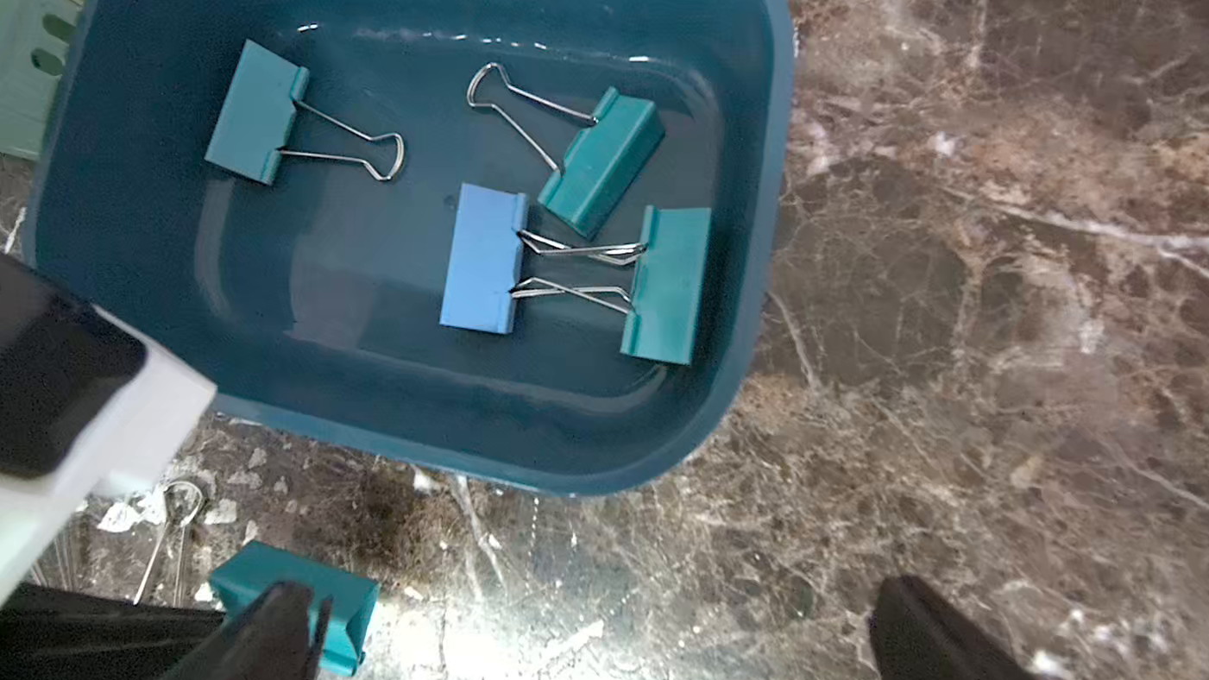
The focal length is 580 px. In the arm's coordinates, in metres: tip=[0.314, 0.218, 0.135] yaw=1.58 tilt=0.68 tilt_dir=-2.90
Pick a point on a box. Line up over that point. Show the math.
Box: at (770, 80)
Where the gripper would land: (649, 502)
Offset right in the image ≈ 0.041 m
Offset up in the image ≈ 0.116 m
Image right, in the arm's axes = (cos(yaw), sin(yaw)) = (cos(1.58), sin(1.58)) = (-0.009, 1.000)
Image up, in the arm's axes = (-sin(yaw), cos(yaw)) = (-1.000, -0.009)
Move = offset right × image right + offset up × image up = 0.041 × (-0.009, 1.000) + 0.116 × (-1.000, -0.009) = (-0.116, 0.040) m
New position = tip + move = (0.314, 0.218) + (-0.116, 0.040) = (0.198, 0.258) m
Length of the move = √((-0.116)² + 0.040²) = 0.123 m
Already lined up (within 0.02 m)? 0.123 ≥ 0.02, so no
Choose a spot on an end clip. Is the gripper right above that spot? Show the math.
End clip: at (667, 286)
Where the gripper would land: (649, 502)
Offset right in the image ≈ 0.010 m
Offset up in the image ≈ 0.070 m
Image right, in the arm's axes = (cos(yaw), sin(yaw)) = (cos(1.58), sin(1.58)) = (-0.009, 1.000)
Image up, in the arm's axes = (-sin(yaw), cos(yaw)) = (-1.000, -0.009)
Move = offset right × image right + offset up × image up = 0.010 × (-0.009, 1.000) + 0.070 × (-1.000, -0.009) = (-0.070, 0.009) m
New position = tip + move = (0.314, 0.218) + (-0.070, 0.009) = (0.244, 0.227) m
Length of the move = √((-0.070)² + 0.009²) = 0.071 m
Lined up (within 0.02 m)? 0.071 ≥ 0.02, so no
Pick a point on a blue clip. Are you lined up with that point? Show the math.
Blue clip: at (482, 257)
Where the gripper would land: (649, 502)
Offset right in the image ≈ -0.059 m
Offset up in the image ≈ 0.082 m
Image right, in the arm's axes = (cos(yaw), sin(yaw)) = (cos(1.58), sin(1.58)) = (-0.009, 1.000)
Image up, in the arm's axes = (-sin(yaw), cos(yaw)) = (-1.000, -0.009)
Move = offset right × image right + offset up × image up = -0.059 × (-0.009, 1.000) + 0.082 × (-1.000, -0.009) = (-0.081, -0.060) m
New position = tip + move = (0.314, 0.218) + (-0.081, -0.060) = (0.233, 0.158) m
Length of the move = √((-0.081)² + (-0.060)²) = 0.101 m
Lined up (within 0.02 m)? 0.101 ≥ 0.02, so no
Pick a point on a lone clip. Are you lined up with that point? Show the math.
Lone clip: at (257, 111)
Where the gripper would land: (649, 502)
Offset right in the image ≈ -0.163 m
Offset up in the image ≈ 0.145 m
Image right, in the arm's axes = (cos(yaw), sin(yaw)) = (cos(1.58), sin(1.58)) = (-0.009, 1.000)
Image up, in the arm's axes = (-sin(yaw), cos(yaw)) = (-1.000, -0.009)
Move = offset right × image right + offset up × image up = -0.163 × (-0.009, 1.000) + 0.145 × (-1.000, -0.009) = (-0.144, -0.164) m
New position = tip + move = (0.314, 0.218) + (-0.144, -0.164) = (0.170, 0.054) m
Length of the move = √((-0.144)² + (-0.164)²) = 0.218 m
Lined up (within 0.02 m)? 0.218 ≥ 0.02, so no
